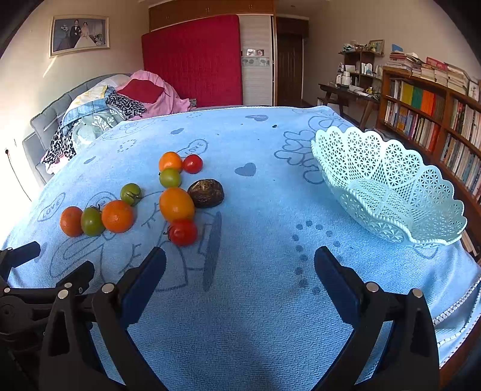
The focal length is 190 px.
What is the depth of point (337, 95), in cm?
222.9
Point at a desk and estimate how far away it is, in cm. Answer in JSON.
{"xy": [347, 93], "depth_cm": 146.5}
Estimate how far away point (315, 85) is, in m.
3.551
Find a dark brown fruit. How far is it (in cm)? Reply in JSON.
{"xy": [206, 193], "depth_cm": 19.7}
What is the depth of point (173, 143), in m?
0.361
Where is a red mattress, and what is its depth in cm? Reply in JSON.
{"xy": [192, 60], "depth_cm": 241.1}
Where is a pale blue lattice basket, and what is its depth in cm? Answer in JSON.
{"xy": [388, 183], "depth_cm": 20.2}
